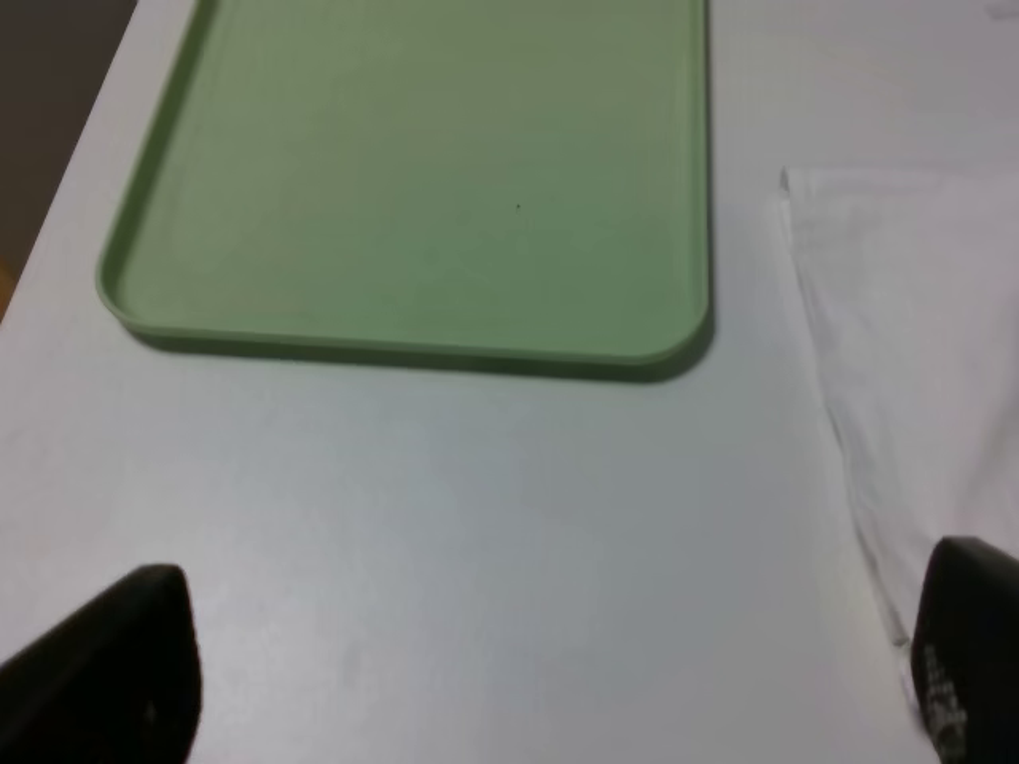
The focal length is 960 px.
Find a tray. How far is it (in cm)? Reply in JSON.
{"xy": [429, 174], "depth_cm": 40.6}
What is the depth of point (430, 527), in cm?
33.3
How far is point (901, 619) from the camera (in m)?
0.100
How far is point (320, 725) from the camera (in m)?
0.301
